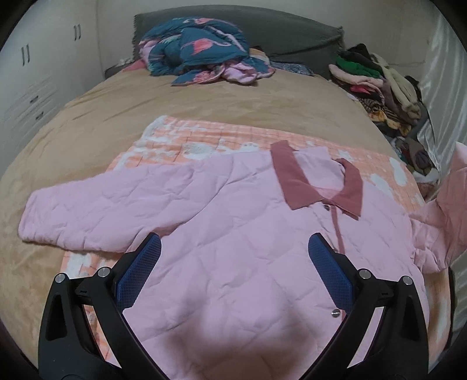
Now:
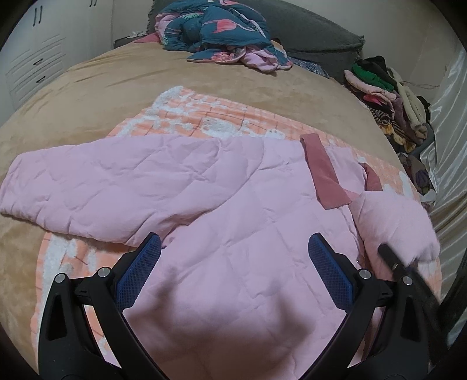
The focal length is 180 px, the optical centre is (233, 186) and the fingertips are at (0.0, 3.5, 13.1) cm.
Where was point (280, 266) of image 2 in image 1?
[246, 262]
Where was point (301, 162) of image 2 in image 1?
[269, 170]
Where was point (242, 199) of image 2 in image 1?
[212, 210]
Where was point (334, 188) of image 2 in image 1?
[303, 188]
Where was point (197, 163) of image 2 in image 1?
[174, 186]
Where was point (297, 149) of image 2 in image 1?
[266, 158]
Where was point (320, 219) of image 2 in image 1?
[287, 219]
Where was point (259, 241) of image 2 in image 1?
[226, 243]
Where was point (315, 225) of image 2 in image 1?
[282, 225]
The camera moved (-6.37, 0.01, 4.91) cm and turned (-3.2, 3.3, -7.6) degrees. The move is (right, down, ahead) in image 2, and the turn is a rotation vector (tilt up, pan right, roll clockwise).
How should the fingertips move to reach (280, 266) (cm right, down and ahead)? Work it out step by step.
Match in image 1: (246, 262)
Lens distortion: too large to triangulate
Depth by eye ≈ 18.4 cm
Right of the camera ≈ 5.4 cm
Down from the camera ≈ 9.0 cm
From the fingertips = (right, down, depth) - fingertips = (5.4, 9.0, 18.4) - (0.0, 3.5, 13.1) = (5.4, 5.5, 5.3) cm
Between the fingers? no
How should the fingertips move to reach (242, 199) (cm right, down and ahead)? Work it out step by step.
Match in image 1: (212, 210)
Lens distortion: small
Without the rotation = (212, 210) rotated by (3.2, -3.3, 7.6) degrees = (199, 196)
Disparity in x = 199 - 242 = -43 px
Pixels from centre = 199 - 233 = -34 px
Depth = (focal length × move right - pixels from centre × move ahead) / disparity = (180 × (-6.37) - (-34) × 4.91) / (-43) = (-1146.6 - (-166.94)) / (-43) = -979.66 / (-43) = 22.8 cm
Right of the camera ≈ 1.3 cm
Down from the camera ≈ 1.6 cm
From the fingertips = (right, down, depth) - fingertips = (1.3, 1.6, 22.8) - (0.0, 3.5, 13.1) = (1.3, -1.9, 9.7) cm
Between the fingers? no
